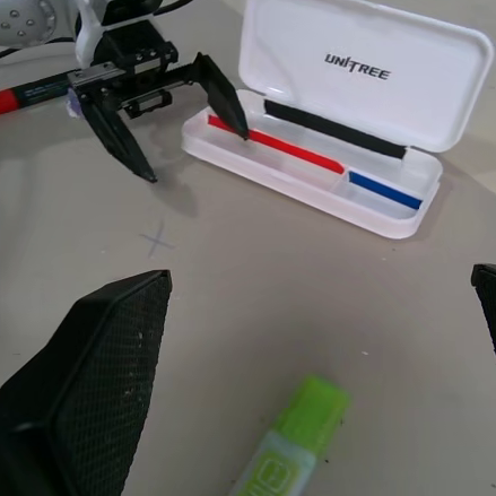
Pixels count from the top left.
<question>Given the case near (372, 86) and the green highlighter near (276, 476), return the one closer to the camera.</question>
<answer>green highlighter</answer>
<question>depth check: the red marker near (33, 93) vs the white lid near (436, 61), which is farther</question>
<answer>red marker</answer>
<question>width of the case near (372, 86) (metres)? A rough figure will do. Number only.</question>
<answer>0.19</answer>
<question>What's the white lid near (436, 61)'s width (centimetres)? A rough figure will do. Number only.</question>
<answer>9</answer>
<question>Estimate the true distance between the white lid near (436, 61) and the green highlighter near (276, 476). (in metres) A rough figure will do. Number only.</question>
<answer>0.27</answer>
